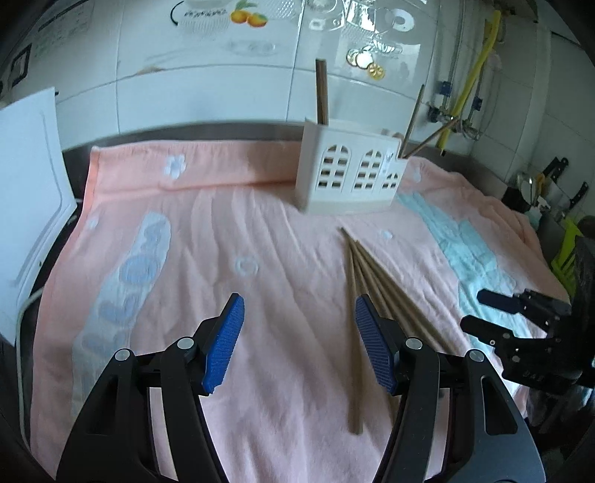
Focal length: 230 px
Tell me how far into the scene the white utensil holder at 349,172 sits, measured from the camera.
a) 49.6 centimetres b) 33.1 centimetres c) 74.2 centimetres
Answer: b)
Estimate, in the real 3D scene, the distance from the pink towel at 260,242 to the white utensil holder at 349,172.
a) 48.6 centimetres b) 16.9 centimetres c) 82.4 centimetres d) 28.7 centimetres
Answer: b)
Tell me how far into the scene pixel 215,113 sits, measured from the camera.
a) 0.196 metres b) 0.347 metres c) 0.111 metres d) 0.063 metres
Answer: b)
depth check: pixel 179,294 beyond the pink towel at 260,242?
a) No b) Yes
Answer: a)
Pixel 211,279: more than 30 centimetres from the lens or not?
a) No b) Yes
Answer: a)
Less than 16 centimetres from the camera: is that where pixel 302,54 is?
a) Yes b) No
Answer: b)
